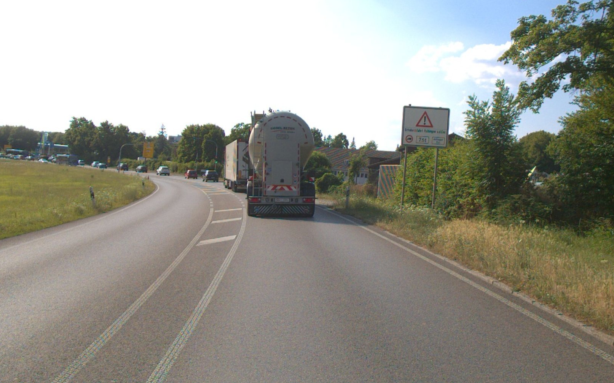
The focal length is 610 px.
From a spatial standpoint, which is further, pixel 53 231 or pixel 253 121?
pixel 253 121

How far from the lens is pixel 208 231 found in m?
16.9

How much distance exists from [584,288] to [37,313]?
6.33 m

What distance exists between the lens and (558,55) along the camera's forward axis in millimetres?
24239

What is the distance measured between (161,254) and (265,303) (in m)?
5.09

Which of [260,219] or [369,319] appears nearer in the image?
[369,319]

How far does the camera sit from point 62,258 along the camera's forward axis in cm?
1133

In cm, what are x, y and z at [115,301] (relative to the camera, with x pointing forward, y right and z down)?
(742, -227, 125)

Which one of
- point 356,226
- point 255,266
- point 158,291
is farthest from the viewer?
point 356,226

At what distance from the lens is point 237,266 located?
1045cm

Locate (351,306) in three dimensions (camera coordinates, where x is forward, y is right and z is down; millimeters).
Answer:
(7361, 536, 1315)

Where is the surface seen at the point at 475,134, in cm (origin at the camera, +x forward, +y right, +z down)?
(1965, 545, -177)

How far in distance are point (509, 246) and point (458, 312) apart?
12.8ft

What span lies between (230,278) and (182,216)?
14300 millimetres

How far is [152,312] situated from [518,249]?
6103mm

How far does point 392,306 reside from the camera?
736cm

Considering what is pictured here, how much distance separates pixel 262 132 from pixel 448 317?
16.5 metres

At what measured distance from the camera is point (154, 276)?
942 cm

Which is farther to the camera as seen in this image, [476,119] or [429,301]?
[476,119]

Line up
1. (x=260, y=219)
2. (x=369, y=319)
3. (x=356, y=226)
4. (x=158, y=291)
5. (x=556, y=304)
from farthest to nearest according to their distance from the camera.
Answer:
(x=260, y=219) > (x=356, y=226) > (x=158, y=291) > (x=556, y=304) > (x=369, y=319)

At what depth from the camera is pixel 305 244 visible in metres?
14.1

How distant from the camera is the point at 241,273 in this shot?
9749 mm

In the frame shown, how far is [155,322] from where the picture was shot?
649cm
